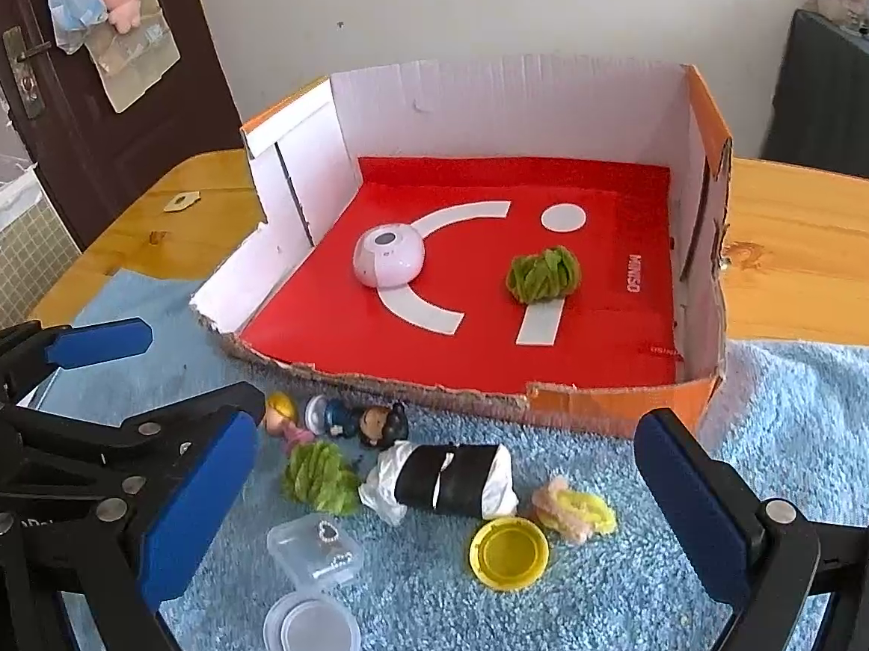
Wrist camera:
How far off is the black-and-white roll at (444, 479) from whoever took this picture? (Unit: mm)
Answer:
I'd estimate 176 mm.
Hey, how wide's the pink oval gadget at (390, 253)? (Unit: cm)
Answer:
Best guess: 4.5 cm.
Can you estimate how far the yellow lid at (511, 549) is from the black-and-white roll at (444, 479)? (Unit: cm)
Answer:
I'd say 4.1 cm.
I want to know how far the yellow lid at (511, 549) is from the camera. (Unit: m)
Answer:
Its depth is about 0.161 m.
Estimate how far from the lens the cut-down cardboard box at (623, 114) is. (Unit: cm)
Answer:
Roughly 28.8 cm.
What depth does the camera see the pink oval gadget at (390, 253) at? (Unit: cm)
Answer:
Roughly 28.5 cm from the viewpoint.
